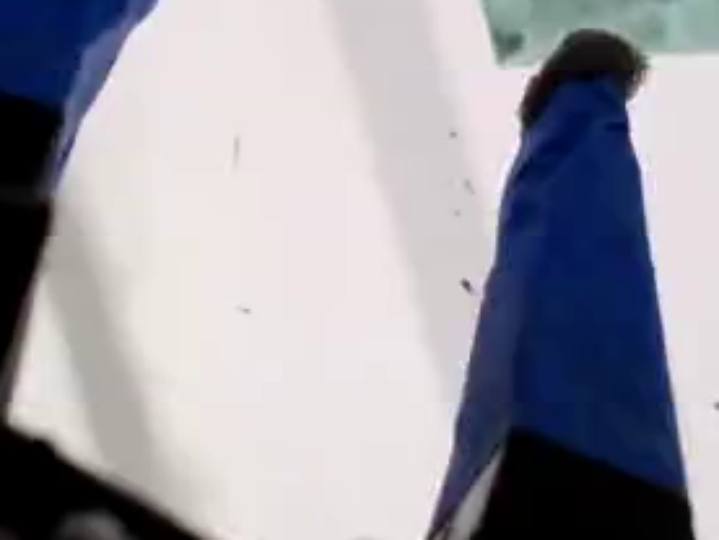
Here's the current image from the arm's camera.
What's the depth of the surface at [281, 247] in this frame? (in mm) 370 millimetres
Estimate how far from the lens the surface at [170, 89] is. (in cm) 37.0 centimetres
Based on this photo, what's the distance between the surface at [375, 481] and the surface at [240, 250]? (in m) 0.080 metres
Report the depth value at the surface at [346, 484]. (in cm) 39.8 centimetres
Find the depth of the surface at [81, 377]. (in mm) 461 millimetres
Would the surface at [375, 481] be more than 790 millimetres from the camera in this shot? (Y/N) N
